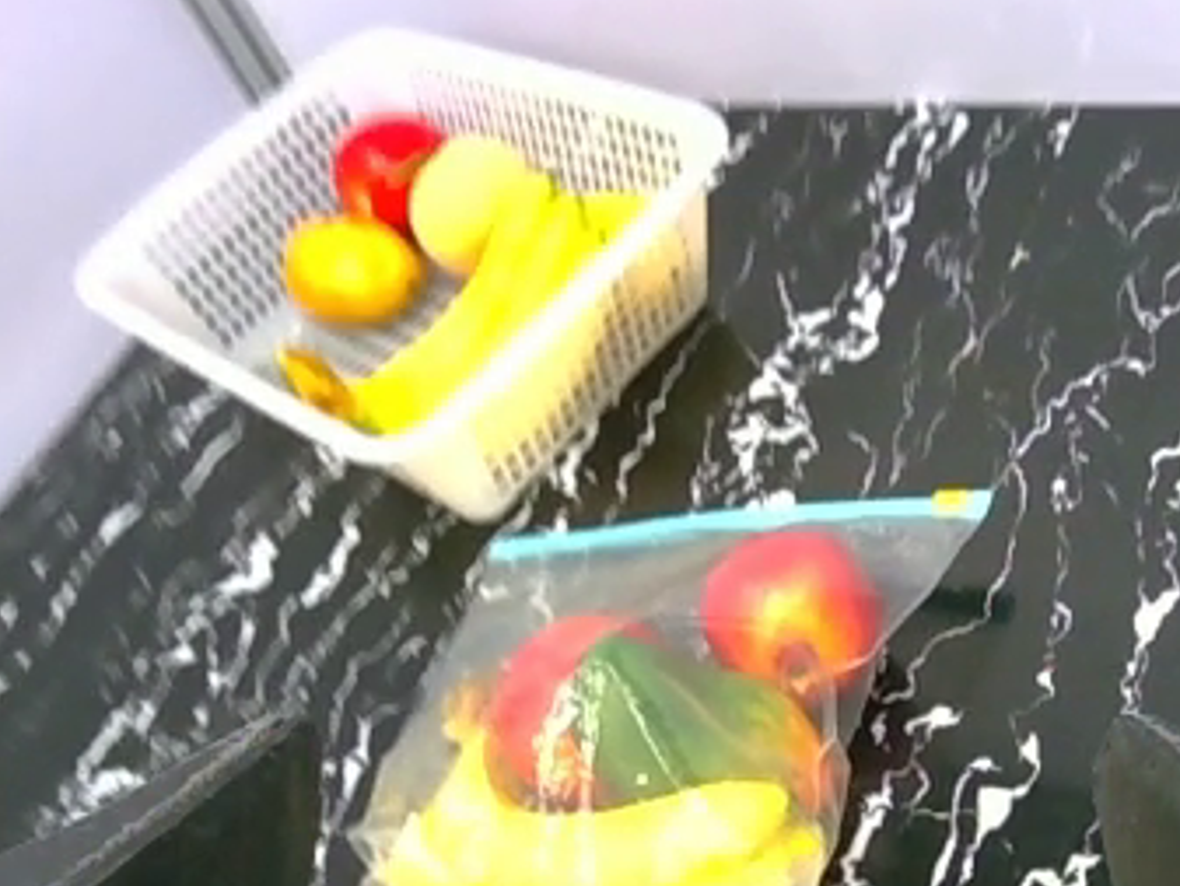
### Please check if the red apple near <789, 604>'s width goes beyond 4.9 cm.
yes

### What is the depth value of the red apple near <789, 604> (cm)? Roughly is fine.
55 cm

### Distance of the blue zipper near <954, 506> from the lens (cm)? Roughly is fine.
60 cm

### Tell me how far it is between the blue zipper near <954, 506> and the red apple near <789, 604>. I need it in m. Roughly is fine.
0.10 m

